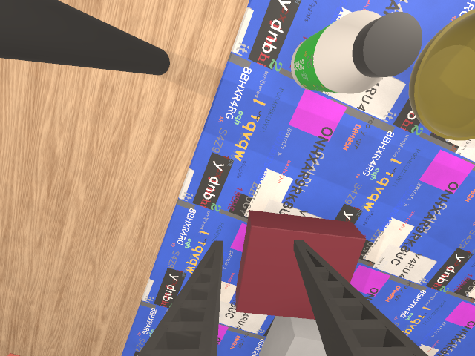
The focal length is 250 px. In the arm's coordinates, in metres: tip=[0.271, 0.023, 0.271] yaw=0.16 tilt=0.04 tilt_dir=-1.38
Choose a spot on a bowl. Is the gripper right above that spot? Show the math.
Bowl: at (447, 81)
Spot straight below the gripper: (244, 150)
Error right in the image ~ 0.205 m
Error up in the image ~ 0.071 m
Image right, in the arm's axes = (cos(yaw), sin(yaw)) = (cos(0.16), sin(0.16)) = (0.987, 0.159)
Image up, in the arm's axes = (-sin(yaw), cos(yaw)) = (-0.159, 0.987)
Move = error right * image right + error up * image up = 0.205 * (0.987, 0.159) + 0.071 * (-0.159, 0.987) = (0.191, 0.103) m
New position = tip + move = (0.271, 0.023) + (0.191, 0.103) = (0.462, 0.126) m
Distance to move = sqrt(0.191**2 + 0.103**2) = 0.217 m
Lined up (within 0.02 m)? 0.217 >= 0.02, so no
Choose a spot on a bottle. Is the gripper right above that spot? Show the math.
Bottle: at (357, 52)
Spot straight below the gripper: (244, 150)
Error right in the image ~ 0.056 m
Error up in the image ~ 0.086 m
Image right, in the arm's axes = (cos(yaw), sin(yaw)) = (cos(0.16), sin(0.16)) = (0.987, 0.159)
Image up, in the arm's axes = (-sin(yaw), cos(yaw)) = (-0.159, 0.987)
Move = error right * image right + error up * image up = 0.056 * (0.987, 0.159) + 0.086 * (-0.159, 0.987) = (0.042, 0.094) m
New position = tip + move = (0.271, 0.023) + (0.042, 0.094) = (0.313, 0.117) m
Distance to move = sqrt(0.042**2 + 0.094**2) = 0.103 m
Lined up (within 0.02 m)? 0.103 >= 0.02, so no
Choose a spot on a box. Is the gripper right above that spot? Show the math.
Box: at (278, 265)
Spot straight below the gripper: (244, 150)
Error right in the image ~ 0.038 m
Error up in the image ~ -0.127 m
Image right, in the arm's axes = (cos(yaw), sin(yaw)) = (cos(0.16), sin(0.16)) = (0.987, 0.159)
Image up, in the arm's axes = (-sin(yaw), cos(yaw)) = (-0.159, 0.987)
Move = error right * image right + error up * image up = 0.038 * (0.987, 0.159) + (-0.127) * (-0.159, 0.987) = (0.058, -0.119) m
New position = tip + move = (0.271, 0.023) + (0.058, -0.119) = (0.329, -0.096) m
Distance to move = sqrt(0.058**2 + (-0.119)**2) = 0.132 m
Lined up (within 0.02 m)? 0.132 >= 0.02, so no
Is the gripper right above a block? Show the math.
Block: at (293, 338)
Spot straight below the gripper: (244, 150)
Error right in the image ~ 0.057 m
Error up in the image ~ -0.213 m
Image right, in the arm's axes = (cos(yaw), sin(yaw)) = (cos(0.16), sin(0.16)) = (0.987, 0.159)
Image up, in the arm's axes = (-sin(yaw), cos(yaw)) = (-0.159, 0.987)
Move = error right * image right + error up * image up = 0.057 * (0.987, 0.159) + (-0.213) * (-0.159, 0.987) = (0.090, -0.201) m
New position = tip + move = (0.271, 0.023) + (0.090, -0.201) = (0.361, -0.178) m
Distance to move = sqrt(0.090**2 + (-0.201)**2) = 0.220 m
Lined up (within 0.02 m)? 0.220 >= 0.02, so no
